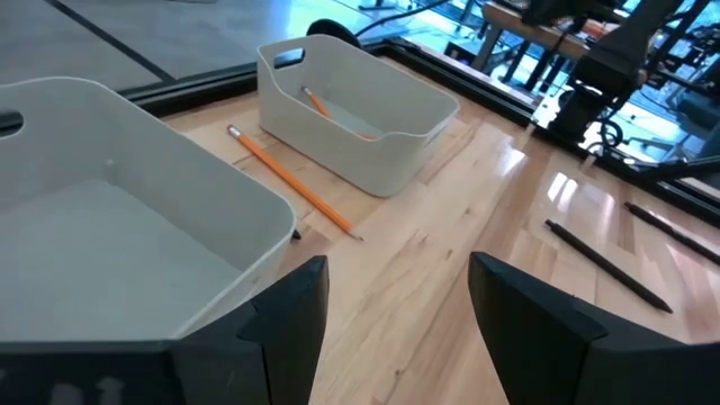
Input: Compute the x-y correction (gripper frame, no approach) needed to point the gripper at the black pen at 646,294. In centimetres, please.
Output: 28 cm right, 15 cm down.
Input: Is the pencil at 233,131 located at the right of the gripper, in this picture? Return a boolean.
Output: False
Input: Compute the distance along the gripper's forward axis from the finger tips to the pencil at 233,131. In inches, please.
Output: 11 in.
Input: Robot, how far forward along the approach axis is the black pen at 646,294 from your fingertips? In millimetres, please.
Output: 221 mm.
